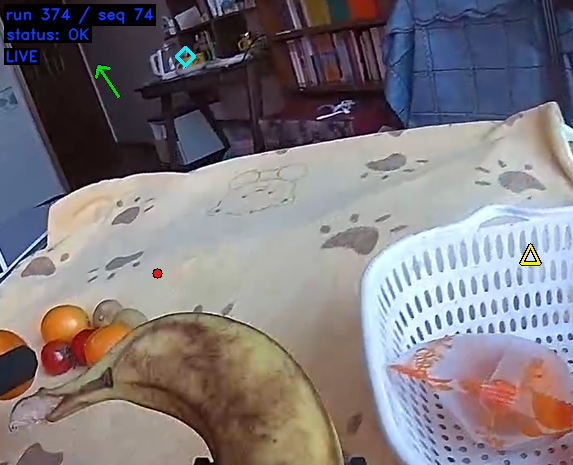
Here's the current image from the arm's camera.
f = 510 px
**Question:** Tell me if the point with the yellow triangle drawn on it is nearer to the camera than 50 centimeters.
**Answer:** Yes

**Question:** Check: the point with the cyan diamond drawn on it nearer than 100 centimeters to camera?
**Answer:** No

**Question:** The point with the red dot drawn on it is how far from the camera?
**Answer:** 44 centimeters

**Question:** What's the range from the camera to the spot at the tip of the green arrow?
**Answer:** 491 centimeters

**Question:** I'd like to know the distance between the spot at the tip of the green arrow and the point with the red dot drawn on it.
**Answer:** 517 centimeters

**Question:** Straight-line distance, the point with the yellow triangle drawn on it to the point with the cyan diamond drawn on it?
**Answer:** 262 centimeters

